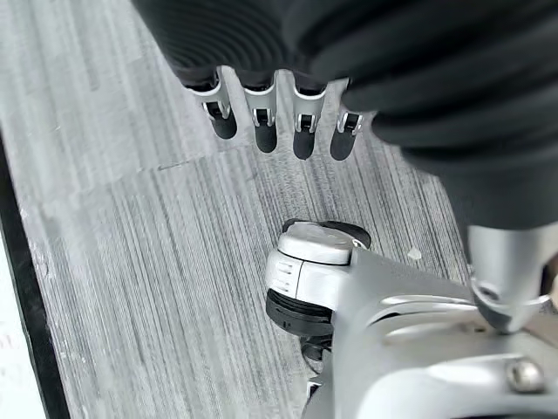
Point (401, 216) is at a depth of 0.59 meters.
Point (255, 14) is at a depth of 0.06 meters.
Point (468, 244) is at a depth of 0.07 meters.
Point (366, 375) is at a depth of 0.09 meters.
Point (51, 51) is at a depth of 0.62 meters.
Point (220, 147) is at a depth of 0.60 meters.
